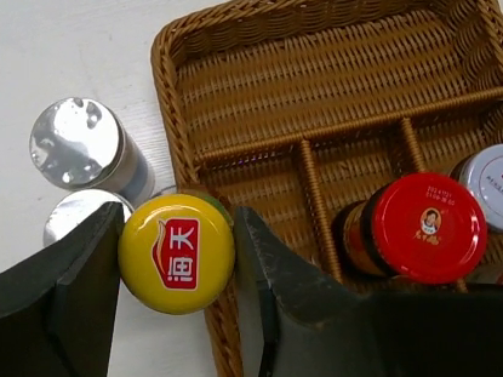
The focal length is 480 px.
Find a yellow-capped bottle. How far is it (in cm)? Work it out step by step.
Position in the image: (176, 245)
Endpoints: (176, 194), (176, 313)
Apparent size = 313 - 194 = 119 px
Physical size ≈ 3.3 cm
Depth = focal length · physical size / apparent size = 480 · 3.3 / 119 = 13.3 cm
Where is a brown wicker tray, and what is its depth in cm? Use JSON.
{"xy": [306, 93], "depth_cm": 44.3}
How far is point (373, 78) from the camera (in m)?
0.442
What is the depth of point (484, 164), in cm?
32.5
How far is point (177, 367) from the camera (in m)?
0.403
